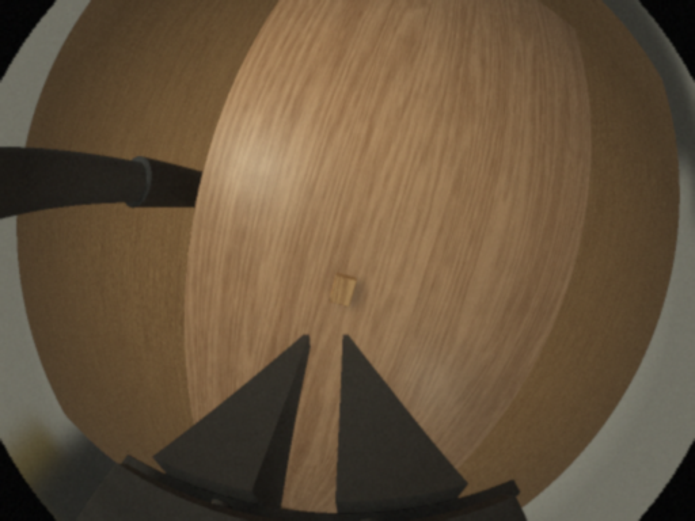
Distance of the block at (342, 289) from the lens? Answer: 31.2 centimetres.
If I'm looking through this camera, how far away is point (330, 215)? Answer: I'd estimate 31.6 centimetres.
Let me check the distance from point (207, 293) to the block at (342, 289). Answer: Just about 21.6 centimetres.
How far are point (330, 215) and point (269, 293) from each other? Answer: Somewhere around 14.2 centimetres.
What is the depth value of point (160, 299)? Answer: Its depth is about 107.0 centimetres.
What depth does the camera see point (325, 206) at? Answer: About 31.4 centimetres from the camera.
